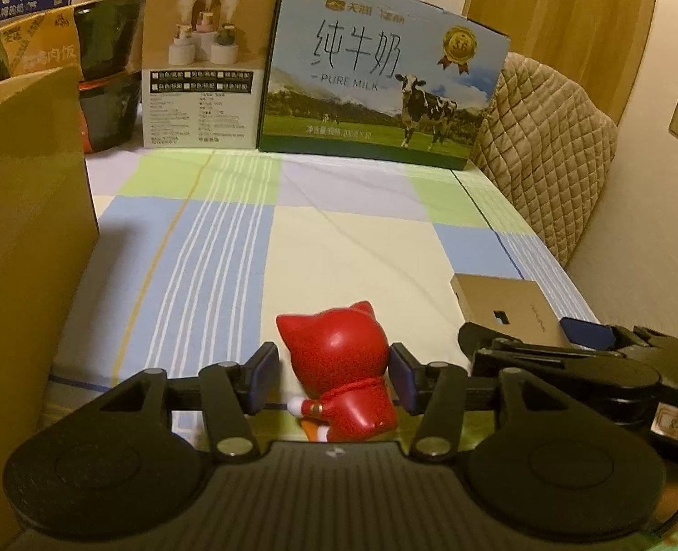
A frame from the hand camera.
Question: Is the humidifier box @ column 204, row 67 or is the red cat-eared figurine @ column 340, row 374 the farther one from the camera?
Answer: humidifier box

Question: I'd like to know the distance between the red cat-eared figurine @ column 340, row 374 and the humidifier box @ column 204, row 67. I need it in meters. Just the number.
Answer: 0.312

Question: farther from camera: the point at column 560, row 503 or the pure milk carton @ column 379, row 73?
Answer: pure milk carton @ column 379, row 73

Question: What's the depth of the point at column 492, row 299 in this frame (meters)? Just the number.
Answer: 0.234

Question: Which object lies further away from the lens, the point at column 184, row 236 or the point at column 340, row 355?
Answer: point at column 184, row 236

